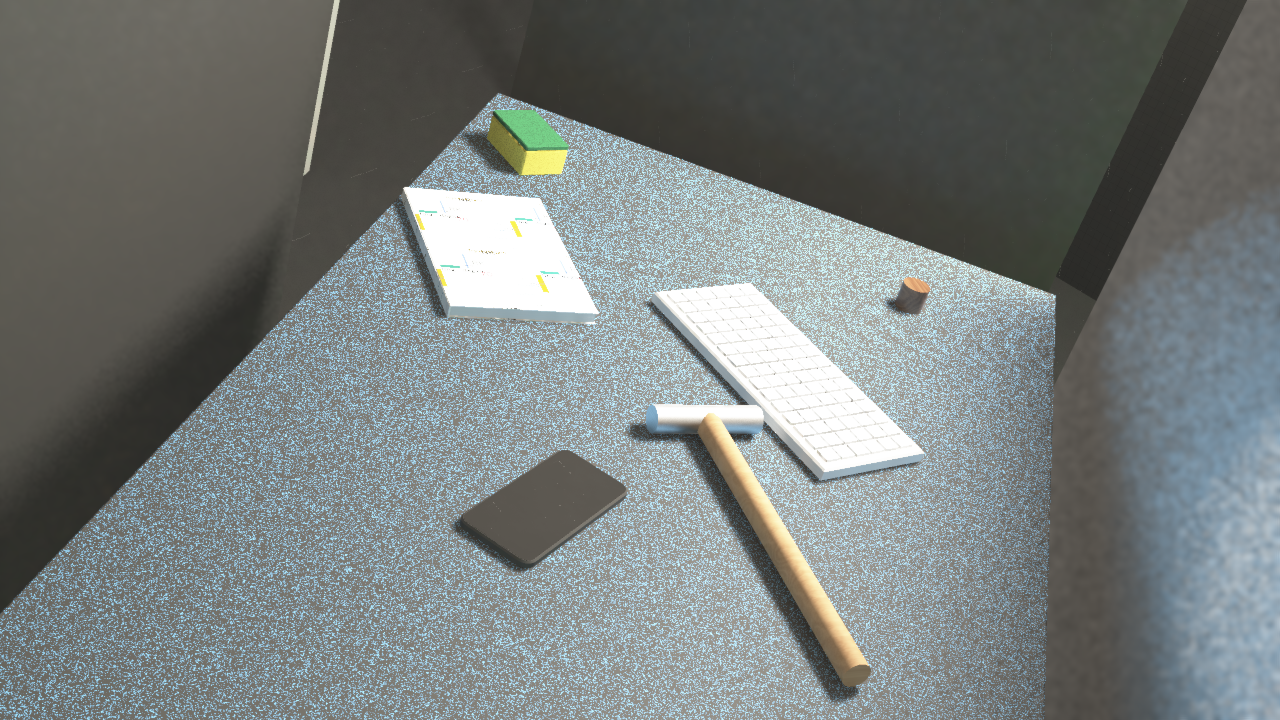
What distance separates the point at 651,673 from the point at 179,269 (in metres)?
0.89

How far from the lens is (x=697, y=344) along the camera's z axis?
5.244ft

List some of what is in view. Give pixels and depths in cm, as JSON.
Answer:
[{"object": "hammer", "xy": [764, 521], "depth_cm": 135.5}, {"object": "keyboard", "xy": [787, 380], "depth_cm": 156.8}]

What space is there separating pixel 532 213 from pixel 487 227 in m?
0.07

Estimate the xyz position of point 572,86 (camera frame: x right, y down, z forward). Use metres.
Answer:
(-0.089, -0.362, 2.096)

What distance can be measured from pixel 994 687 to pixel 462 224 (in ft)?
2.38

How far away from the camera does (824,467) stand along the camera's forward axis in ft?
4.80

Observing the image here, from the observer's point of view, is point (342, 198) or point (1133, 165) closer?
point (342, 198)

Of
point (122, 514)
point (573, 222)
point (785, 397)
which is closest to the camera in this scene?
point (122, 514)

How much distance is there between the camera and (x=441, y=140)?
389.2 centimetres

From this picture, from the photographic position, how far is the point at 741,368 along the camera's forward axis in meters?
1.56

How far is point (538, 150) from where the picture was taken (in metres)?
1.81

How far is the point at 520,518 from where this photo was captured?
4.237 feet

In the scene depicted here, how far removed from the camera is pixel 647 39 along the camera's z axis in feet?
6.70

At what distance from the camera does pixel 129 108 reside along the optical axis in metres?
1.54

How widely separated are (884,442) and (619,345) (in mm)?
276

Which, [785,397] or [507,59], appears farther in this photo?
[507,59]

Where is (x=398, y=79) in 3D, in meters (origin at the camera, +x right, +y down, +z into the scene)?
(-0.627, -0.729, 4.115)
